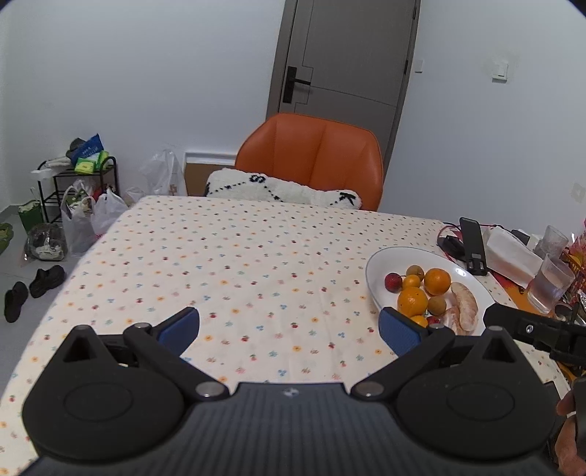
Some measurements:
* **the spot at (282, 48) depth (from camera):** 1.32 m
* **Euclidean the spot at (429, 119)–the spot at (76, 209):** 2.09 m
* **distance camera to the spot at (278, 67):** 1.38 m
